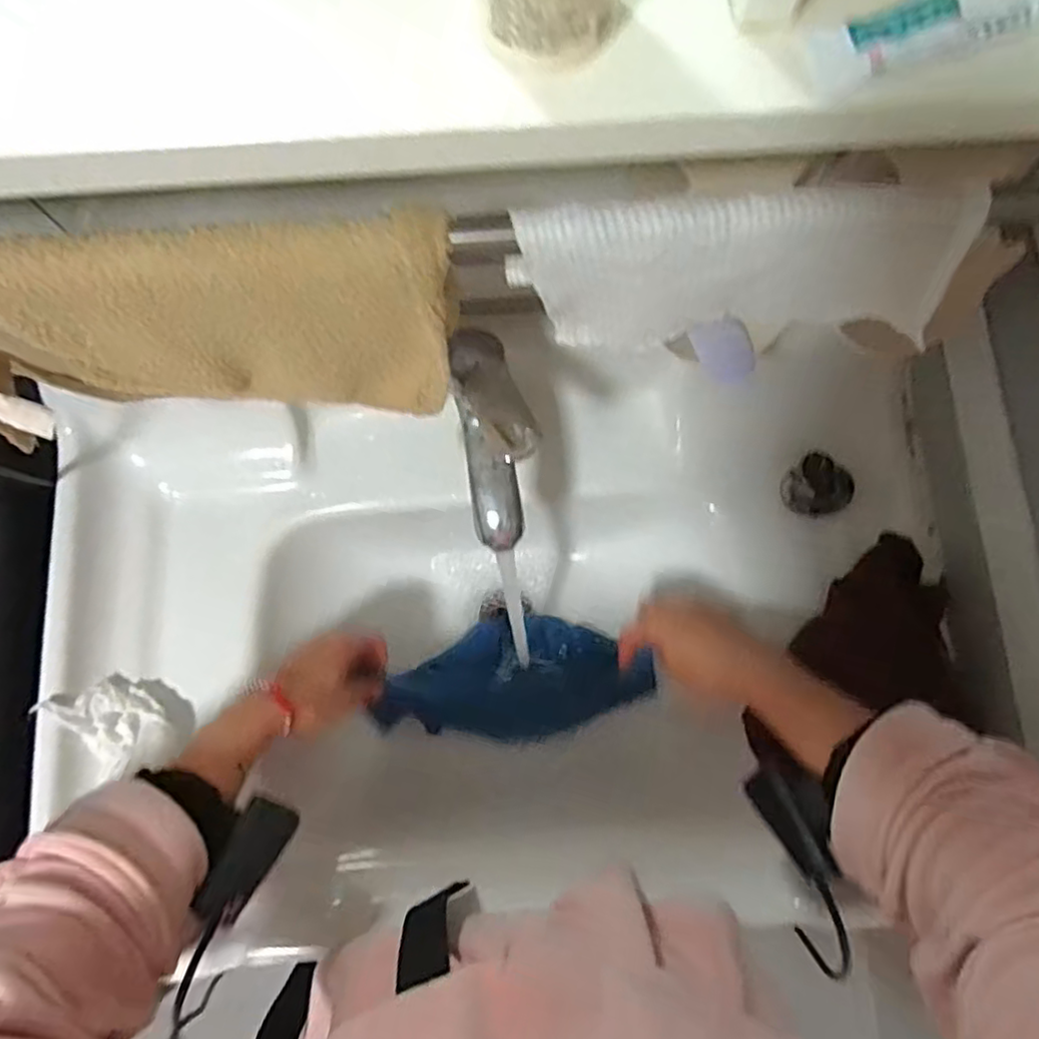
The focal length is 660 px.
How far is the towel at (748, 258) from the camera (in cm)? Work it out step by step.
Opposite edges: (506, 267), (963, 261)
Physical size ≈ 22.6 cm
Apparent size = √((963 − 506)² + (267 − 261)²) = 457 px
Depth = focal length × physical size ÷ apparent size = 660 × 22.6 ÷ 457 = 32.6 cm
